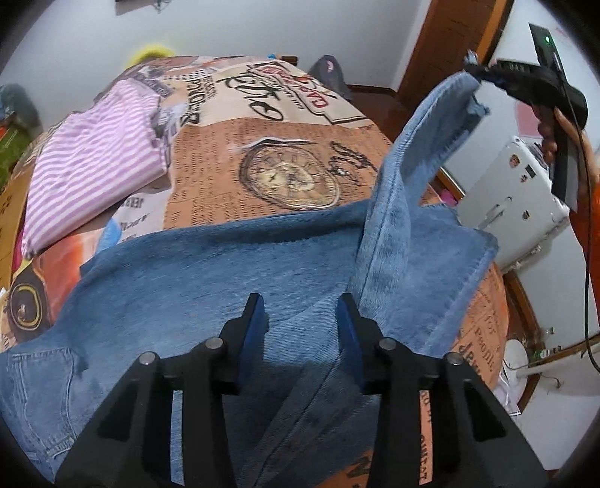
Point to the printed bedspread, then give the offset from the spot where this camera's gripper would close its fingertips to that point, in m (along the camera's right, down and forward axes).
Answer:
(278, 150), offset (-0.031, -0.165, 0.179)

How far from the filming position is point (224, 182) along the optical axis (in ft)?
0.864

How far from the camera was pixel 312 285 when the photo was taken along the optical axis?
16.0cm

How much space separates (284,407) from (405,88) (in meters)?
2.537

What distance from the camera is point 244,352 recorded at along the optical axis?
0.247 feet

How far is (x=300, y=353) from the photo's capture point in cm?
12.6

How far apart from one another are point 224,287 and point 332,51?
195.3 cm

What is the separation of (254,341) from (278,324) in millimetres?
51

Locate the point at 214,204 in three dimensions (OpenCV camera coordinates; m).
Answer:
(-0.095, -0.041, 0.240)

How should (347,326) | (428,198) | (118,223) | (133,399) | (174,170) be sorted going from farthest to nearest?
(428,198), (174,170), (118,223), (347,326), (133,399)

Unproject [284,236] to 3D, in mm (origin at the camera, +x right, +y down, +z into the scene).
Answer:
(-12, -4, 176)

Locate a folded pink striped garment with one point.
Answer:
(90, 169)

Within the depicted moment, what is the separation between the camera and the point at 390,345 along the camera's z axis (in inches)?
2.87

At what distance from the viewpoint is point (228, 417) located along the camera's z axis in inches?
3.95

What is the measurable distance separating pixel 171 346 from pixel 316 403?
95 mm

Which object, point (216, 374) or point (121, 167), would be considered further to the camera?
point (121, 167)

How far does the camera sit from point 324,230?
0.188 metres

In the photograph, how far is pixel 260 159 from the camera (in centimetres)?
29.2
